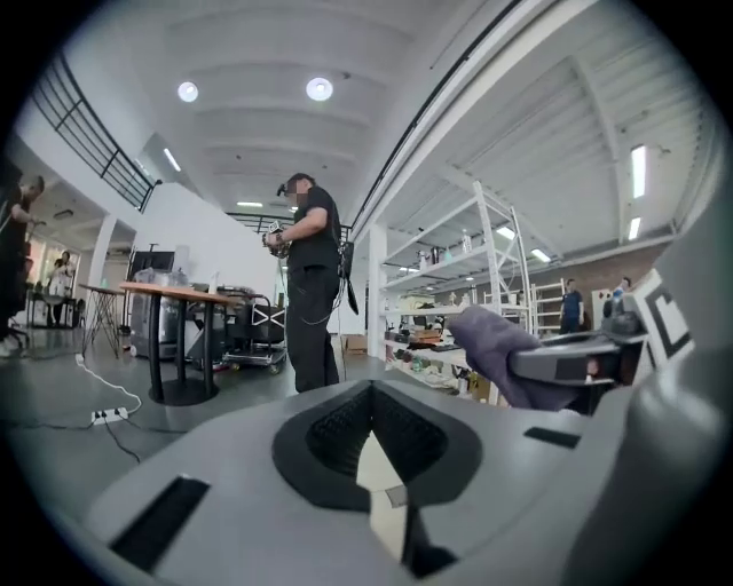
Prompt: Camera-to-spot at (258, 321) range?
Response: 2.28 m.

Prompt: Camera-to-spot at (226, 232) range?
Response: 2.89 m.

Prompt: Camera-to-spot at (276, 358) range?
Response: 1.66 m.

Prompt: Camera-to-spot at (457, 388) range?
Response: 1.50 m.

